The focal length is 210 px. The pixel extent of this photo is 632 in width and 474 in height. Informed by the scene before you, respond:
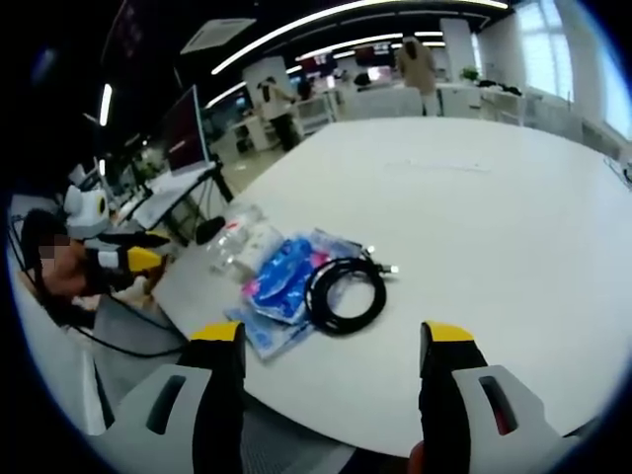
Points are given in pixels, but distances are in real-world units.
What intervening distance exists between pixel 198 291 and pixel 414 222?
16.92 inches

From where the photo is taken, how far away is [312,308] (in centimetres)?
24.9

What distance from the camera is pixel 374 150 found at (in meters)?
0.63

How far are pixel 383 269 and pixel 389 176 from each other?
0.29 meters

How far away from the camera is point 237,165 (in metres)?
3.70

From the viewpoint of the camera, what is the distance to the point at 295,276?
287 mm

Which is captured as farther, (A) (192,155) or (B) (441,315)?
(A) (192,155)

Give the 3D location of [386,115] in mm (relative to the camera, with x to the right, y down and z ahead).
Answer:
(346, -662, 1022)

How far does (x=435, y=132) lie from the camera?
0.66 metres

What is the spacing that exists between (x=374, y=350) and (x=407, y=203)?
0.919 ft

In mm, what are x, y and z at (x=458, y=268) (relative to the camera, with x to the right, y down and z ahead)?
(187, 51, 249)

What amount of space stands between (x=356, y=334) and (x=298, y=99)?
300.4cm

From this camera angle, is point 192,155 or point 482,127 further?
point 482,127

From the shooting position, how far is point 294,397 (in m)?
0.18

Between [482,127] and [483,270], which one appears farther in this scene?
[482,127]

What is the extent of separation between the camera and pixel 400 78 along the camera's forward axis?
2.49 meters

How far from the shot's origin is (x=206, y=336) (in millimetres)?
80
